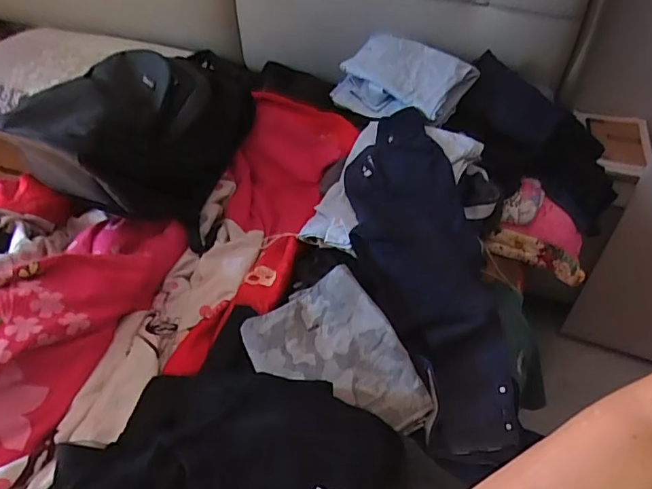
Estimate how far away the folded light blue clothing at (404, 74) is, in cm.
116.4
